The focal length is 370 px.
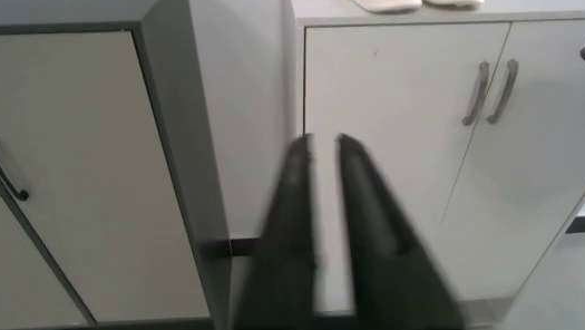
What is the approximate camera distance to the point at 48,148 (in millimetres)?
405

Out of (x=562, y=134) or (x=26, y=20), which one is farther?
(x=562, y=134)

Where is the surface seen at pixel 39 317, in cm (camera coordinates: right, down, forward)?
(-40.6, 24.5, 58.4)

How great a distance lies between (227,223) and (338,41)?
1.729ft

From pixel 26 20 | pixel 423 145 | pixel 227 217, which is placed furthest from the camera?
pixel 227 217

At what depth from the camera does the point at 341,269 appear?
1.909ft

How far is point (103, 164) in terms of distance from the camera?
1.388 ft

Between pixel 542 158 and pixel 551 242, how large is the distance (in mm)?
191

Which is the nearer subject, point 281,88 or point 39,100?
point 39,100

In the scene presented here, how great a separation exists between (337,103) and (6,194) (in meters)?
0.41

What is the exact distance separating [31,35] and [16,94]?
6.9 cm

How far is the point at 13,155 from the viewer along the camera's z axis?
40.8 cm

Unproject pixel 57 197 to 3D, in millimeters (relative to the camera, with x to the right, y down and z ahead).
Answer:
(-290, 41, 447)

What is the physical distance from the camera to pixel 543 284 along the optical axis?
80.0 centimetres

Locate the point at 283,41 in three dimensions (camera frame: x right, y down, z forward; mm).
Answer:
(-14, -191, 561)

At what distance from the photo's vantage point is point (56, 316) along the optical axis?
1.918ft

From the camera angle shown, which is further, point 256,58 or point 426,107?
point 256,58

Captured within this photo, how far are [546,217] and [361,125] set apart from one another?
13.68 inches

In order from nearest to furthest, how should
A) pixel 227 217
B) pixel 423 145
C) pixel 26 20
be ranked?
pixel 26 20 < pixel 423 145 < pixel 227 217

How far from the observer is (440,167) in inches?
18.24

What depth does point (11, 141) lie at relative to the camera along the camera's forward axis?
396 mm

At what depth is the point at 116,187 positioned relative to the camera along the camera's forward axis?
44.4cm

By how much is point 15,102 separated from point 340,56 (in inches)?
13.23
